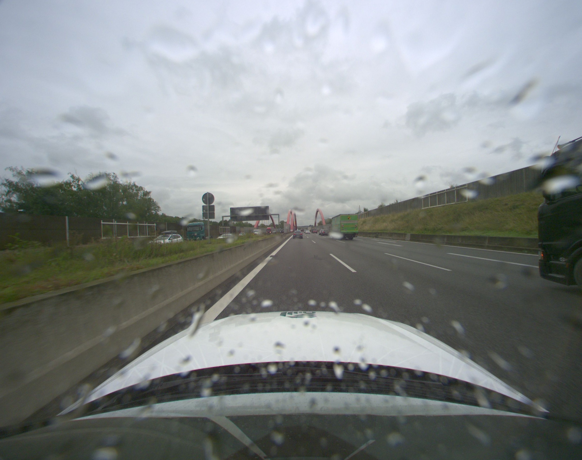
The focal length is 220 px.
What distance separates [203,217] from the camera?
13234mm

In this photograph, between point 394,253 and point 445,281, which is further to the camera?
point 394,253

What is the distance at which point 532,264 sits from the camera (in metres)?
8.97

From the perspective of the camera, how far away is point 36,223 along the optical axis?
20.9 meters

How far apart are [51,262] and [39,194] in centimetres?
5007

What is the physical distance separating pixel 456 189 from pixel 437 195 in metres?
4.80

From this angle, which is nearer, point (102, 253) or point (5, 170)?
point (102, 253)

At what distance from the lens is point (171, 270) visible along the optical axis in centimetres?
419

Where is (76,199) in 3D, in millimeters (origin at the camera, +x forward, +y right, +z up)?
(39652, -39896, 5284)

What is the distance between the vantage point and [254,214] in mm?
77576

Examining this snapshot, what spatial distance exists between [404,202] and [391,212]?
21.1 ft

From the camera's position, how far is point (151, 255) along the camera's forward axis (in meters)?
6.00

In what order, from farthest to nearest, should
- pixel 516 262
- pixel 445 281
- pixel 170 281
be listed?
pixel 516 262
pixel 445 281
pixel 170 281

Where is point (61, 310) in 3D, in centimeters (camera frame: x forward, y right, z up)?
(223, -239, -83)

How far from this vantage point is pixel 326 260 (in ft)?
35.1

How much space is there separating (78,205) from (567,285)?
58909mm

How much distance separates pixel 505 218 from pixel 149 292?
26467 millimetres

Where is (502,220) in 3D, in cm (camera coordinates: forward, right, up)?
(1932, 1841, 68)

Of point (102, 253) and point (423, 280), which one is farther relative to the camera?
point (423, 280)

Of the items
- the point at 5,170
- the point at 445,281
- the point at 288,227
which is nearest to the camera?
the point at 445,281

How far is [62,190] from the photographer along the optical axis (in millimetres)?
40062

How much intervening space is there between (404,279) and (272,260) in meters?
6.16

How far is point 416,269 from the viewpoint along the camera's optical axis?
26.6 feet
